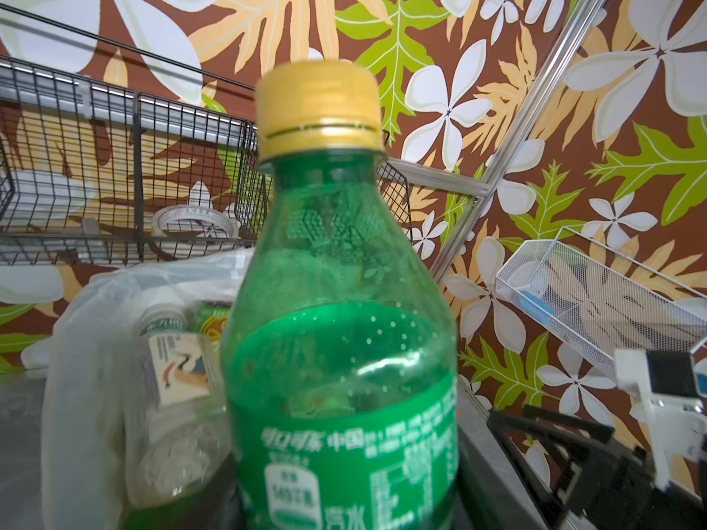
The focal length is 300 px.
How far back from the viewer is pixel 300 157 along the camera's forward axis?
0.225ft

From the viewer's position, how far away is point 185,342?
218 mm

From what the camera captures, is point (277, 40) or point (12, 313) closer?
point (277, 40)

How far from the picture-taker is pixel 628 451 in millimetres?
251

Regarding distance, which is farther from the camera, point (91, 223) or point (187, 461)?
point (91, 223)

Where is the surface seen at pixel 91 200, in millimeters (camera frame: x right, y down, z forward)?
(-326, -76, 368)

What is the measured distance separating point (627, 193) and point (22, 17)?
2.725 feet

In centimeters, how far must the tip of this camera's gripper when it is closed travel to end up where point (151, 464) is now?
14.2

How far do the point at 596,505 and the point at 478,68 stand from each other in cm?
58.8

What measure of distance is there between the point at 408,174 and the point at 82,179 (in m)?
0.476

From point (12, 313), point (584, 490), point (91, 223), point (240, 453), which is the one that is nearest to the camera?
point (240, 453)

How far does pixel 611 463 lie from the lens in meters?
0.200

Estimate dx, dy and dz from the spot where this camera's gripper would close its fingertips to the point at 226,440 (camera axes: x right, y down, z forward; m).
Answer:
(-0.078, 0.052, 0.088)

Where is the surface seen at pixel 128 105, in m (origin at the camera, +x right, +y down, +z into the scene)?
(-0.232, -0.155, 0.305)

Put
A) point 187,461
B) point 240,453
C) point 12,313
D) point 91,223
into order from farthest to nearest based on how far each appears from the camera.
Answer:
point 12,313, point 91,223, point 187,461, point 240,453

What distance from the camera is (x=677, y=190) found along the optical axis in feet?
1.561

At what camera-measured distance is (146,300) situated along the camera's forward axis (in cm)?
26.5

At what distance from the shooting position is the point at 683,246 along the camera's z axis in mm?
472

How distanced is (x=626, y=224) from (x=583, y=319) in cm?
18.0

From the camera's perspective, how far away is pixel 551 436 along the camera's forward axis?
0.224 m

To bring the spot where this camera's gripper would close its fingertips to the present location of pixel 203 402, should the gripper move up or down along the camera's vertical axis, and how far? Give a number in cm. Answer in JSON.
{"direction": "down", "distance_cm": 2.8}

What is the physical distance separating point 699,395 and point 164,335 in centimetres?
38.6

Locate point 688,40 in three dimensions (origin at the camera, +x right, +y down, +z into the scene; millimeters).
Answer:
(527, -330, 462)

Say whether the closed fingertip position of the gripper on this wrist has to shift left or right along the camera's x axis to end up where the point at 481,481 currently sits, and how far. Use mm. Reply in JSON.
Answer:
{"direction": "right", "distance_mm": 29}

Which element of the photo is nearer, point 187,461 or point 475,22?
point 187,461

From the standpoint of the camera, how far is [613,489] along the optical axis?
7.97 inches

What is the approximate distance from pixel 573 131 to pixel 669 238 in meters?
0.249
